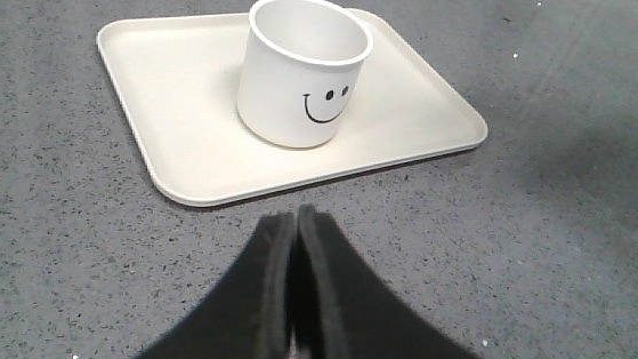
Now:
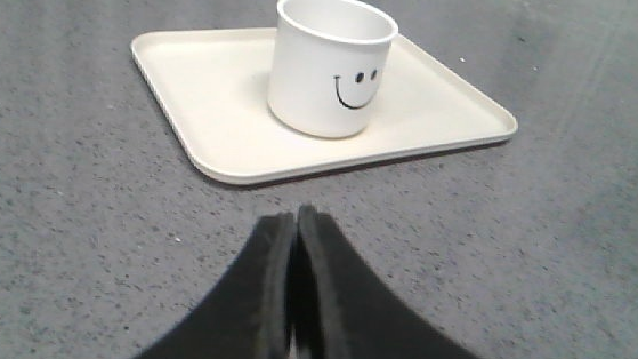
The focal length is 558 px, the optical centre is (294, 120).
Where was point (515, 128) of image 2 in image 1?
[485, 135]
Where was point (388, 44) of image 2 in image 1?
[360, 62]
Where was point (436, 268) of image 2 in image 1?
hidden
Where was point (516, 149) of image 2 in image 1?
[484, 156]
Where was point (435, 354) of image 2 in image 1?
on the gripper
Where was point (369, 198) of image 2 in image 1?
hidden
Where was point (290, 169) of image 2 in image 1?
[252, 191]
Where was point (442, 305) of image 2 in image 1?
hidden
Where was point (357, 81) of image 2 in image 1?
[327, 98]
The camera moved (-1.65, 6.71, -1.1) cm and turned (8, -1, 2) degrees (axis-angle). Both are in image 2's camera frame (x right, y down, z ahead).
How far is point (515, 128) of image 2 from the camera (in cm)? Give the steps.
In image 1: (485, 135)
Lens distortion: small
Without the rotation = (485, 135) rotated by (-8, 1, -2) degrees = (500, 207)
Shift in y = 207 − 128 = 79 px
Pixels from centre = 207 − 120 = 87 px
Depth = (focal length × move down − pixels from centre × move ahead) / shift = (558 × 6.71 − 87 × (-1.1)) / 79 = (3744.18 − (-95.7)) / 79 = 3839.88 / 79 = 48.6 cm
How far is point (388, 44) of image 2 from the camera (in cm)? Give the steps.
In image 1: (360, 62)
Lens distortion: small
Without the rotation = (360, 62) rotated by (-8, 1, -2) degrees = (369, 138)
Shift in y = 138 − 44 = 94 px
Pixels from centre = 138 − 120 = 18 px
Depth = (focal length × move down − pixels from centre × move ahead) / shift = (558 × 6.71 − 18 × (-1.1)) / 94 = (3744.18 − (-19.8)) / 94 = 3763.98 / 94 = 40.0 cm
